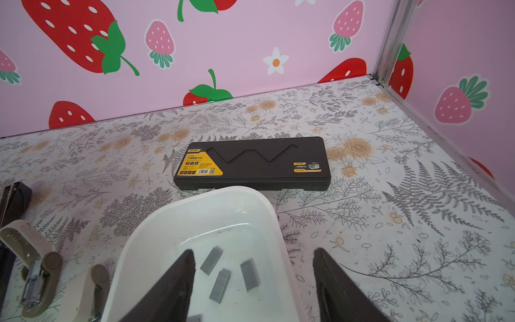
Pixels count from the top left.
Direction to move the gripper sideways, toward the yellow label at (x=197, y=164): left.
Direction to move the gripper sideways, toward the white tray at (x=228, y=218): left.
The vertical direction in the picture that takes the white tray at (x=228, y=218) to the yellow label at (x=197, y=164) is up.
